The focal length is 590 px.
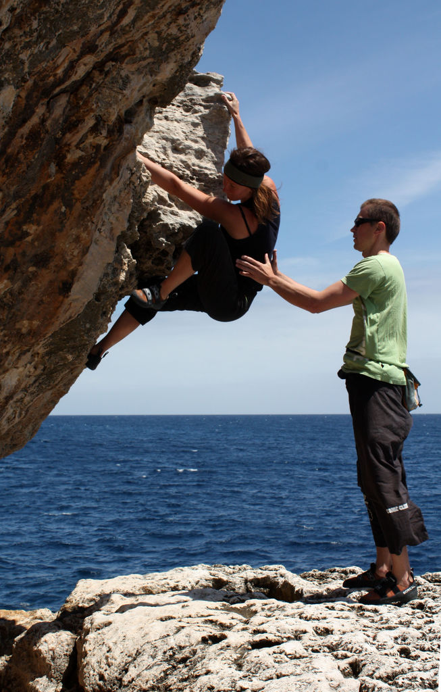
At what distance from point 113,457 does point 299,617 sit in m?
69.3

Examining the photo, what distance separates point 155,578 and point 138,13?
5229mm

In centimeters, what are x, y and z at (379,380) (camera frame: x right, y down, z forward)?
(130, 29, 488)

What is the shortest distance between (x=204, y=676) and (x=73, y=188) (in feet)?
11.3

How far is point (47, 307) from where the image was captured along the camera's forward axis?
4629mm

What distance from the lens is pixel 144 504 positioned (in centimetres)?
3828

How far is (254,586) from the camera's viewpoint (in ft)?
19.6

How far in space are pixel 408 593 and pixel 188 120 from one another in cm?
522

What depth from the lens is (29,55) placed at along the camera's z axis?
11.3ft

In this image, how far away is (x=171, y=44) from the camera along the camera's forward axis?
167 inches

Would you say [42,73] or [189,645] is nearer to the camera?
[42,73]

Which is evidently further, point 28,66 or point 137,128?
point 137,128

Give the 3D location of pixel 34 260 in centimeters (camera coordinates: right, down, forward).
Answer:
(-137, -63, 439)

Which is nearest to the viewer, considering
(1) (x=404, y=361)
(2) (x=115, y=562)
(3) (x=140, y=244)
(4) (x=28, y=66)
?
(4) (x=28, y=66)

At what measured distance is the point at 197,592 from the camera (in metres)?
5.57

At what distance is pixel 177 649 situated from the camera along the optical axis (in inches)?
168

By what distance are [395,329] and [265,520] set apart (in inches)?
1145

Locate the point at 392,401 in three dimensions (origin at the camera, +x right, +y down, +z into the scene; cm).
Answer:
(141, 45, 491)

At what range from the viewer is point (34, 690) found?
17.0 ft

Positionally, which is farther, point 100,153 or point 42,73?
point 100,153

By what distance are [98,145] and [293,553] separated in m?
23.0

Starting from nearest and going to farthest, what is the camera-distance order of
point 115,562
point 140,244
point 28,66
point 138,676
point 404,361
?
point 28,66
point 138,676
point 404,361
point 140,244
point 115,562

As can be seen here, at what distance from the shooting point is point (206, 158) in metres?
6.55
